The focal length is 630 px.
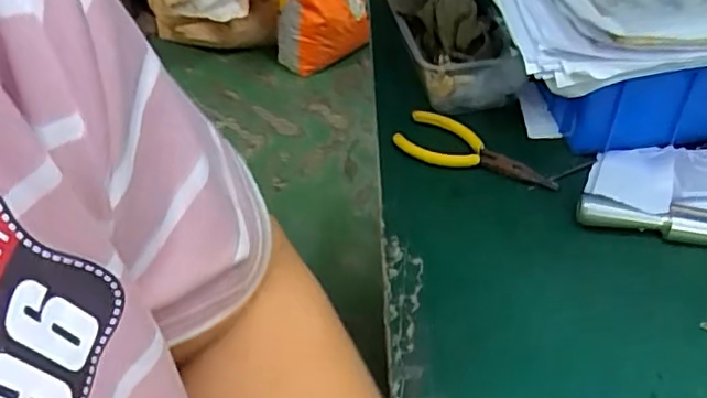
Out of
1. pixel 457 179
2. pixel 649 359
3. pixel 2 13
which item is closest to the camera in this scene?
pixel 2 13

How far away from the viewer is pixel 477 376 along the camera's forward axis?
1.132 ft

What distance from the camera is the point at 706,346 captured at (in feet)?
1.146

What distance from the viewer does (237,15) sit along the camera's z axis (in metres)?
2.060

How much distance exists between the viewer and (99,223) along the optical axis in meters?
0.187

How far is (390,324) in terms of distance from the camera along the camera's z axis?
15.08 inches

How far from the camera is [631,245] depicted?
1.327ft

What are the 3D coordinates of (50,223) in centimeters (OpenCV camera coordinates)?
(-7.5, 0.6, 17.3)

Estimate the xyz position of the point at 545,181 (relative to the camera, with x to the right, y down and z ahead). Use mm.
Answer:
(143, -13, 455)

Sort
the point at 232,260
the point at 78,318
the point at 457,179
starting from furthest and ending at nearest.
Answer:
the point at 457,179 → the point at 232,260 → the point at 78,318

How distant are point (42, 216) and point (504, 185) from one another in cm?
34.2

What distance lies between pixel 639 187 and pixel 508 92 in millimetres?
140

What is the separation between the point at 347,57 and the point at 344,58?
0.035ft

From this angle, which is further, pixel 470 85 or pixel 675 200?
pixel 470 85

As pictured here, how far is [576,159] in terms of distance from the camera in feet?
1.538

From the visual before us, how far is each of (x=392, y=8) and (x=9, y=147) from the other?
0.425 metres

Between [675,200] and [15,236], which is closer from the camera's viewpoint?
[15,236]

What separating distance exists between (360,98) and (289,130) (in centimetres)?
22.2

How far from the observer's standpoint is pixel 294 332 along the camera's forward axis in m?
0.279

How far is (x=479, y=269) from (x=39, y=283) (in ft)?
0.913

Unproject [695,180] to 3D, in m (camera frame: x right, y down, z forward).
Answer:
(0.248, -0.014, 0.430)

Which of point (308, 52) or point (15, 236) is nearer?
point (15, 236)

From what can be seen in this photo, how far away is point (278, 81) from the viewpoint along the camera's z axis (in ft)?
6.946
